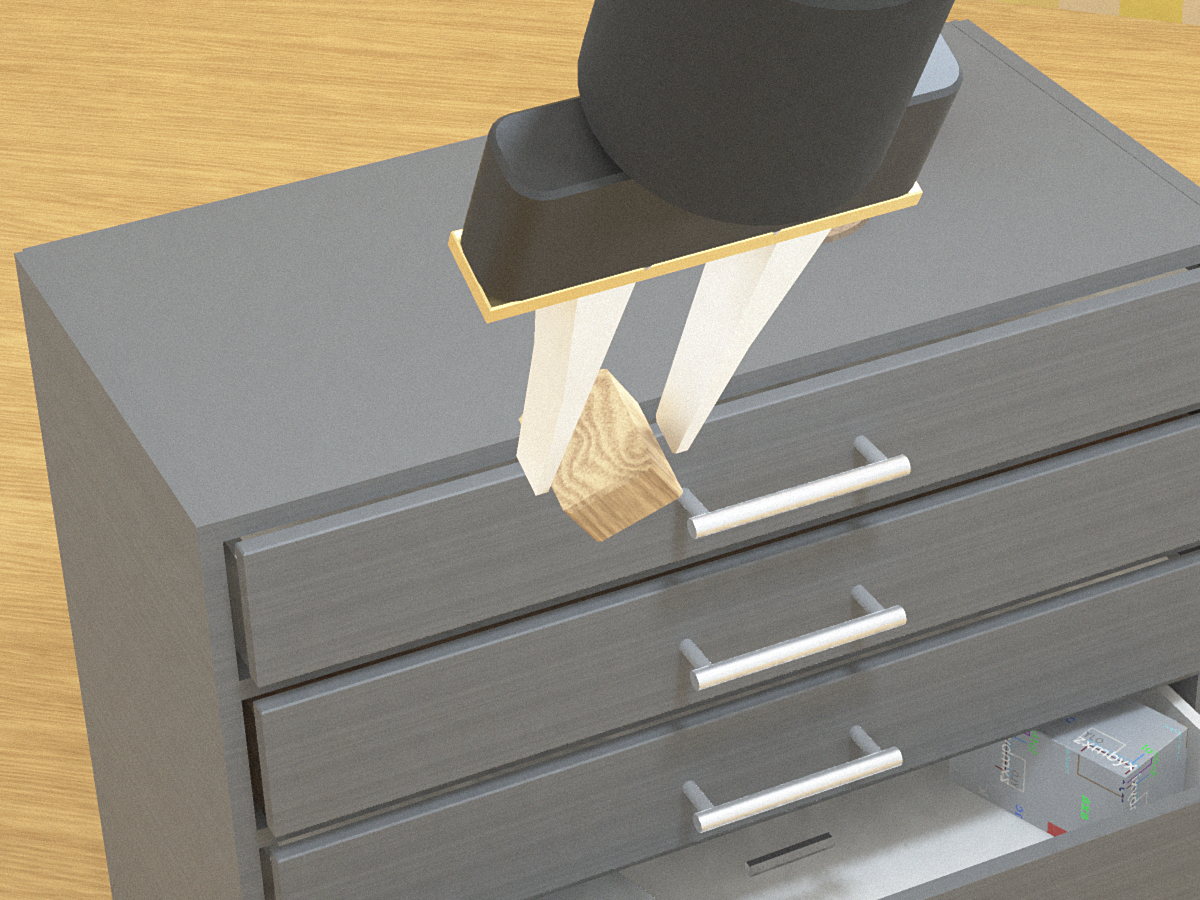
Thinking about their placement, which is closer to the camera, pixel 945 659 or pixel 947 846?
pixel 945 659

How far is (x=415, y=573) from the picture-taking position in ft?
5.136

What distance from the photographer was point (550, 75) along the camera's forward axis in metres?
3.018

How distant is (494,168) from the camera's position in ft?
2.231

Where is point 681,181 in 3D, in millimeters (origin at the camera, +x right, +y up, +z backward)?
(17, 57, -668)

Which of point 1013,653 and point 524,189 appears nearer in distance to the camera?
point 524,189

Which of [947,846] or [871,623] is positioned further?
[947,846]

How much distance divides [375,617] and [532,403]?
0.788m

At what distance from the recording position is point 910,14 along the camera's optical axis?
62.4 centimetres

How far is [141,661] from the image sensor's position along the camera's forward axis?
1.714 meters

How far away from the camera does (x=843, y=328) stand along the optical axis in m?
1.646

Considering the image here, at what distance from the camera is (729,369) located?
794 millimetres

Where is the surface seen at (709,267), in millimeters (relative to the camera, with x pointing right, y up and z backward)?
(27, 45, -778)

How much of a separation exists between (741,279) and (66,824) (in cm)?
142.2

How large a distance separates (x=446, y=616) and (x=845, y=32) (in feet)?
3.245

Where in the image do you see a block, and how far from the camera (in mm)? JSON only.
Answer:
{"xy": [612, 464], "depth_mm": 808}

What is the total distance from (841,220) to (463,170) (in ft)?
3.534

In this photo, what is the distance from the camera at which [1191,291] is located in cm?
170.6
